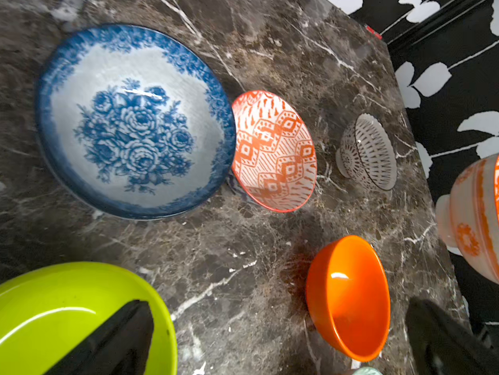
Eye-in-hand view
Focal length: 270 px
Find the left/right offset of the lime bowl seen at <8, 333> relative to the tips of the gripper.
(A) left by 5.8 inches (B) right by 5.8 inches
A

